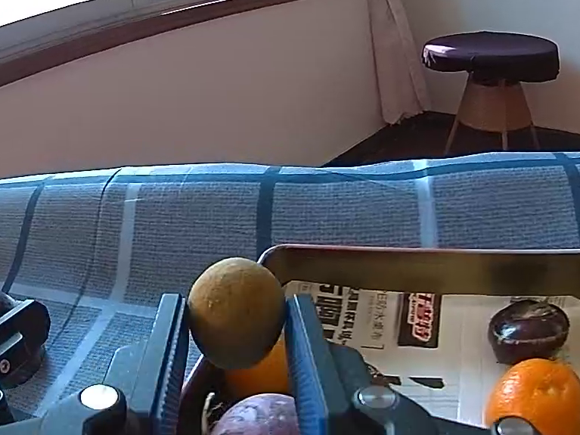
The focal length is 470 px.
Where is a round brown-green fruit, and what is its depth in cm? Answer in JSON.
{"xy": [237, 303], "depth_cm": 11.3}
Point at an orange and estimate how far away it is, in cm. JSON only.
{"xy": [544, 393], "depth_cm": 14.1}
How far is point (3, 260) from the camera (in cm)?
36.4
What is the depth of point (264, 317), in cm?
11.3
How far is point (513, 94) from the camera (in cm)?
165.1
